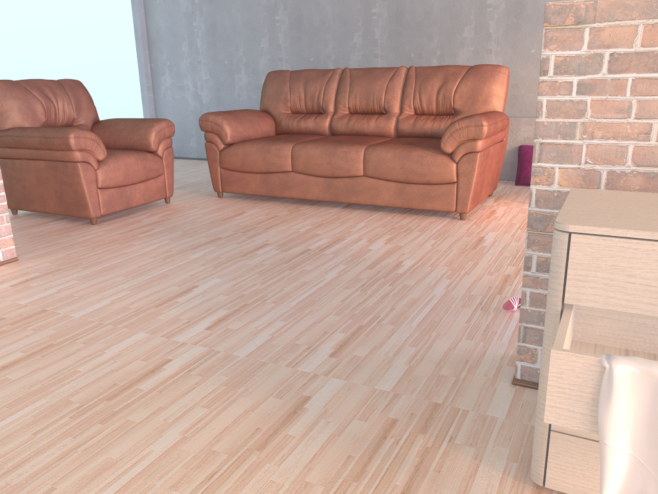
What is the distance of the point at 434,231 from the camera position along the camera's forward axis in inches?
133

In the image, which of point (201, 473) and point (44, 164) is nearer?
point (201, 473)

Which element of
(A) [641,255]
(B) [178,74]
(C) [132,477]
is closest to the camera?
(A) [641,255]

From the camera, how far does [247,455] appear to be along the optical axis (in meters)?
1.41

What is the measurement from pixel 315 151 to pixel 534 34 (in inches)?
88.1

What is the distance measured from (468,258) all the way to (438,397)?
53.5 inches

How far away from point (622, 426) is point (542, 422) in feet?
1.04

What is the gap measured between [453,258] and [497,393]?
1295mm

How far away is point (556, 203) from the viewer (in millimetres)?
1518

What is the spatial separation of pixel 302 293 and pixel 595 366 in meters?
1.63

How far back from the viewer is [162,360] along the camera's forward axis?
1893 millimetres

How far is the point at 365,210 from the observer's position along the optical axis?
13.0 feet

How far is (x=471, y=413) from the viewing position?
61.5 inches

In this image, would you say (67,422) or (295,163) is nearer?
(67,422)

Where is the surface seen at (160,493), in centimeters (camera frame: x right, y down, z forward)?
(-38, 55, 128)

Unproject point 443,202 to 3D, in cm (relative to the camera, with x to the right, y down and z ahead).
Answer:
(73, -29, 364)

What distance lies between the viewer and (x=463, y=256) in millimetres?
2917

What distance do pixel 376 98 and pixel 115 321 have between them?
2.87 m

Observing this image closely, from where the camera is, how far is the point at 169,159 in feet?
13.9

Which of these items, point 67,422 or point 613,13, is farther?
point 67,422

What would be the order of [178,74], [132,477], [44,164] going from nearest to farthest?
[132,477], [44,164], [178,74]

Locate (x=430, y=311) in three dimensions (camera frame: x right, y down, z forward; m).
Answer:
(0.40, 0.25, 2.25)

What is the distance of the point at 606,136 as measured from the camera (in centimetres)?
142
